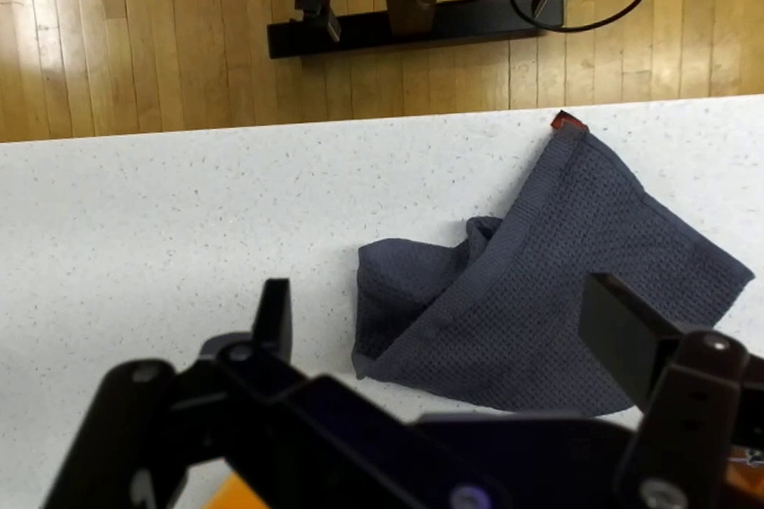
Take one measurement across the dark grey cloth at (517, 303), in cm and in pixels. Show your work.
Real size ≈ 19.7 cm
Edges: (429, 390), (640, 185)
Apparent size = sqrt((640 - 429)^2 + (390 - 185)^2) = 294 px
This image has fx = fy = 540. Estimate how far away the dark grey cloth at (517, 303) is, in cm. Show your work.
Distance from the camera = focal length * real size / apparent size = 540 * 19.7 / 294 = 36.2 cm
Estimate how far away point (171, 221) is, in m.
0.431
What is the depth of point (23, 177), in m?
0.441
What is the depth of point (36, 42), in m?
1.418
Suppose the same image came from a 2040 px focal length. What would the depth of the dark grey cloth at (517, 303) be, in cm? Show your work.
Distance from the camera = focal length * real size / apparent size = 2040 * 19.7 / 294 = 136.7 cm
